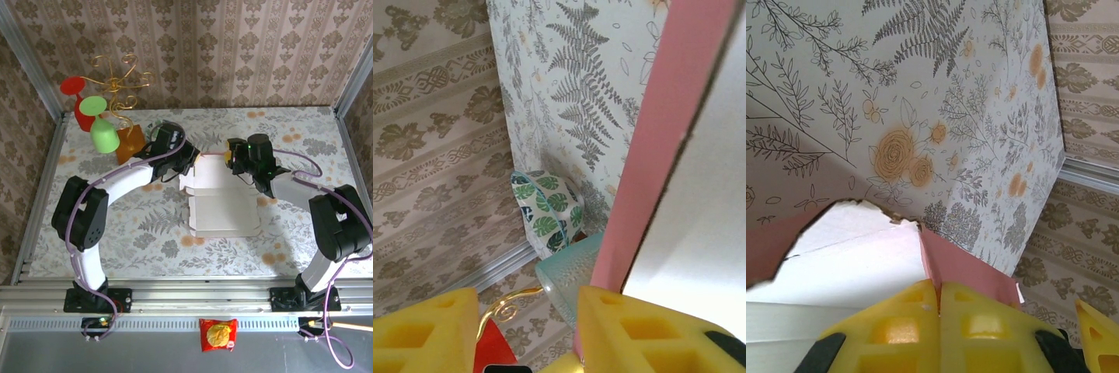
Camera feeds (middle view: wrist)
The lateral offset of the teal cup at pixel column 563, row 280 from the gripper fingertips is 3.5 cm right.
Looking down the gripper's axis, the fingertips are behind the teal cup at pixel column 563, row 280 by 14.2 cm.
